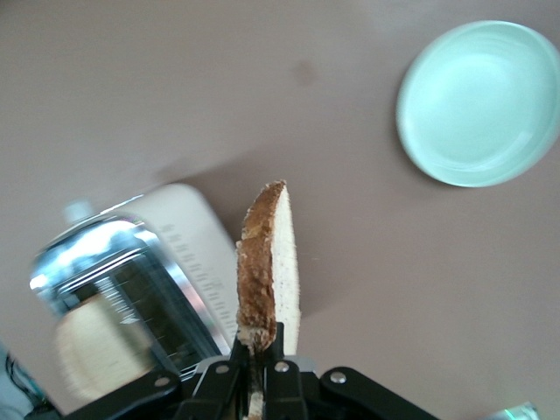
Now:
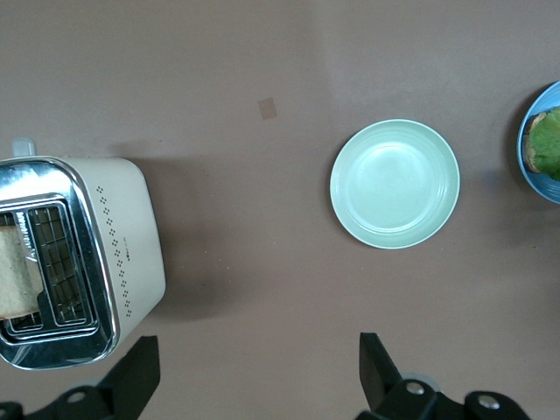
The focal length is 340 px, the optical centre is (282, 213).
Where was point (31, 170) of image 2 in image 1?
[96, 232]
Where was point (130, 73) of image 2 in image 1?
[147, 90]
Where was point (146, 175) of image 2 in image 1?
[203, 191]
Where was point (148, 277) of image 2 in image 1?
hidden
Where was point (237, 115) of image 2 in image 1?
[273, 93]
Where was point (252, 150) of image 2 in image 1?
[302, 127]
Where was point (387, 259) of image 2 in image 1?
[490, 195]
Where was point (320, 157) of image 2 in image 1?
[380, 106]
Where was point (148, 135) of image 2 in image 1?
[188, 149]
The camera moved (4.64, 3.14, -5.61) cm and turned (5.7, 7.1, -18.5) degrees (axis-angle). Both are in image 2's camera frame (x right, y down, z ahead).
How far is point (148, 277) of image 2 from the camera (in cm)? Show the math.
In image 1: hidden, so can't triangulate
Depth by eye ~ 48.8 cm
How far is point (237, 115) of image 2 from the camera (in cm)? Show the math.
In image 1: (273, 93)
Lens distortion: small
Without the rotation = (273, 93) rotated by (-5.7, -7.1, 18.5) degrees = (265, 126)
Shift in x = 265 - 237 = 28 px
Pixels from centre = 265 - 282 = -17 px
Depth = (focal length * move right - pixels from centre * move ahead) / shift = (340 * 4.64 - (-17) * (-5.61)) / 28 = (1577.6 - 95.37) / 28 = 1482.23 / 28 = 52.9 cm
